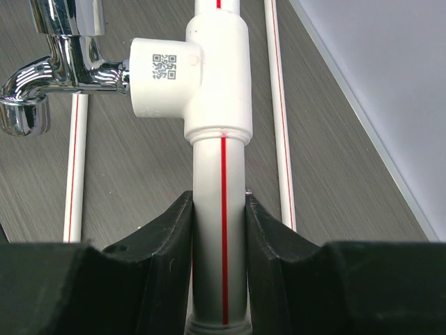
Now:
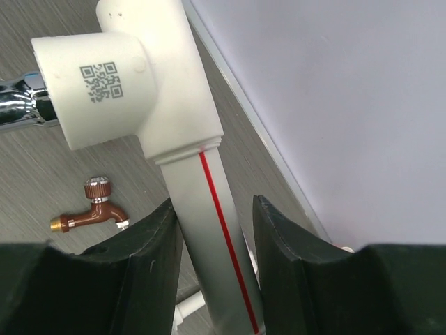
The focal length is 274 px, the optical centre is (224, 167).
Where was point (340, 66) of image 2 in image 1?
out of view
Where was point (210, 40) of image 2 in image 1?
[343, 80]
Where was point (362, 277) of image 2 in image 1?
on the gripper
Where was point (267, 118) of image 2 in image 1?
[399, 153]
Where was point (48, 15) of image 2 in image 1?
hidden
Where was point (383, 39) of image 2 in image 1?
out of view
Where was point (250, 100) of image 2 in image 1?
[380, 136]
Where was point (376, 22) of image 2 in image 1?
out of view
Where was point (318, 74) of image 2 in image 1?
out of view
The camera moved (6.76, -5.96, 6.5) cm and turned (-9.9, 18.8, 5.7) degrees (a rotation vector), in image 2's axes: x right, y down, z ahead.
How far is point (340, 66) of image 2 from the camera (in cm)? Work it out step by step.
Match in image 1: out of view, so can't triangulate
Estimated depth ≈ 41.0 cm
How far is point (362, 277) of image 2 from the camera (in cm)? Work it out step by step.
Match in image 1: it moves with the camera, so can't triangulate
Estimated depth ≈ 3.5 cm
